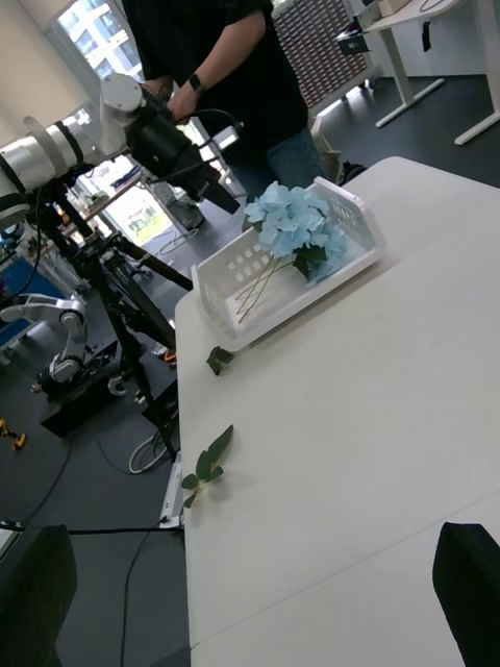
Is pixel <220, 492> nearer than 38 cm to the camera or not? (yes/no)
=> No.
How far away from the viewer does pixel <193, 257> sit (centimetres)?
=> 340.5 cm from the camera.
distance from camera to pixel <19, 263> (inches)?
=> Maybe 149.4 in.
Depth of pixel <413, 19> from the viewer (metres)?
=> The camera is 2.061 m from pixel <413, 19>.
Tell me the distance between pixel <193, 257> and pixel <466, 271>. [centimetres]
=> Estimated: 293.0 cm.
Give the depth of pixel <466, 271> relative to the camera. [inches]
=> Estimated at 24.8 in.
